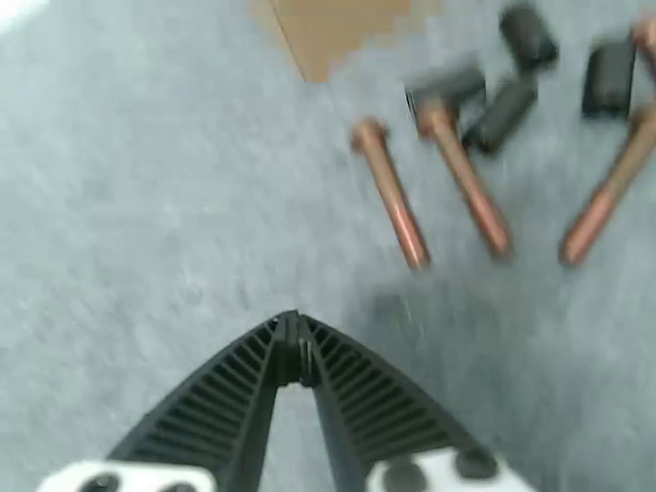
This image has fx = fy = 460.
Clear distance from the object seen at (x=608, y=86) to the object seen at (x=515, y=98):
1.8 cm
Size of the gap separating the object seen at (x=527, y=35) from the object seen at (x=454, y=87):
1.9 cm
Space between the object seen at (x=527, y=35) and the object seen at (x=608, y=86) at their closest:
1.5 cm
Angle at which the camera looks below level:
61°
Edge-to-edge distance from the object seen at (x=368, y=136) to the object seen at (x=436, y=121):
1.4 cm
